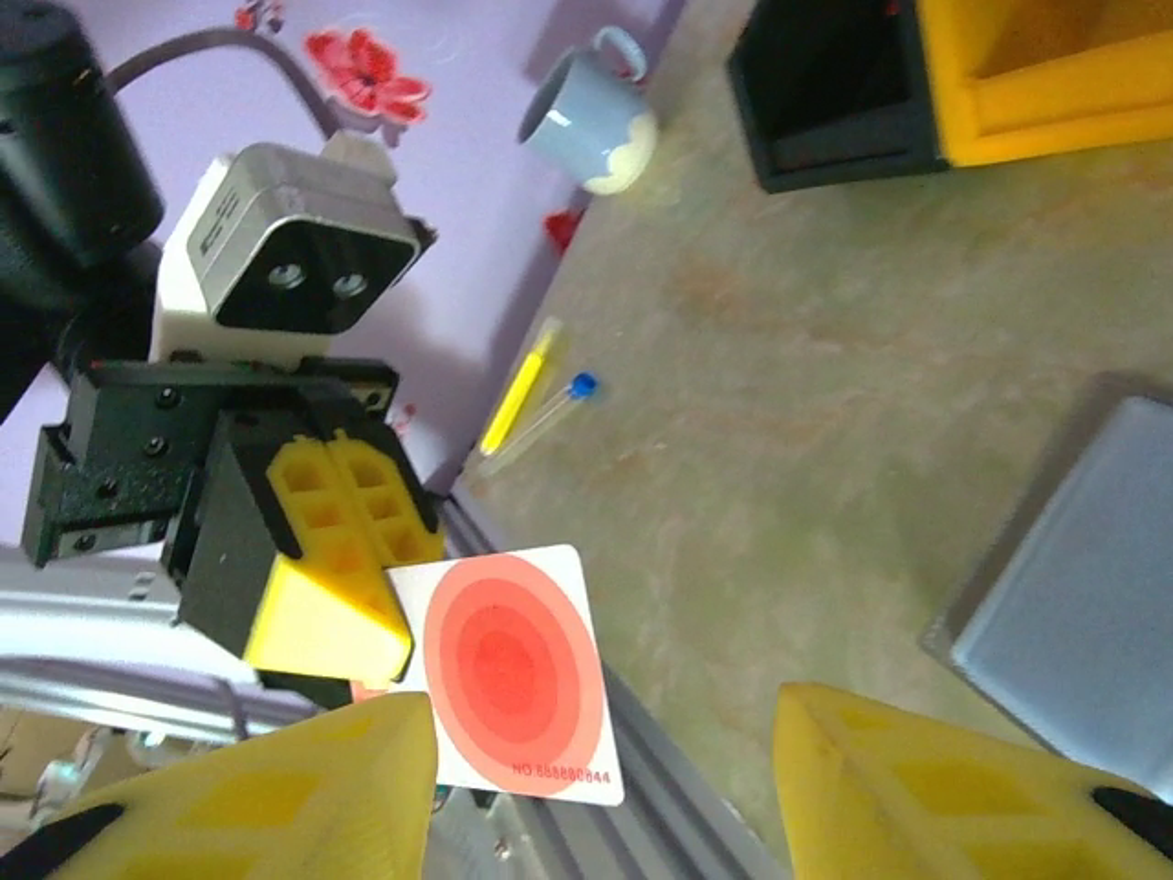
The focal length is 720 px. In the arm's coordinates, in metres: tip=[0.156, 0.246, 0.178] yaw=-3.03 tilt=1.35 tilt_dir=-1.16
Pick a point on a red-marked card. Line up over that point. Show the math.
Red-marked card: pixel (506, 664)
Going straight down, the gripper lands: below the picture
Offset right in the picture ≈ -0.057 m
Offset up in the picture ≈ 0.037 m
Picture right, in the arm's axes = (cos(yaw), sin(yaw)) = (cos(-3.03), sin(-3.03)) = (-0.994, -0.111)
Picture up, in the arm's axes = (-sin(yaw), cos(yaw)) = (0.111, -0.994)
Move = offset right * picture right + offset up * picture up = -0.057 * (-0.994, -0.111) + 0.037 * (0.111, -0.994) = (0.061, -0.030) m
Goal = tip + move = (0.156, 0.246) + (0.061, -0.030) = (0.217, 0.216) m
Distance to move = sqrt(0.061^2 + (-0.030)^2) = 0.068 m
Lined up before the move (within 0.02 m)? 0.068 >= 0.02, so no
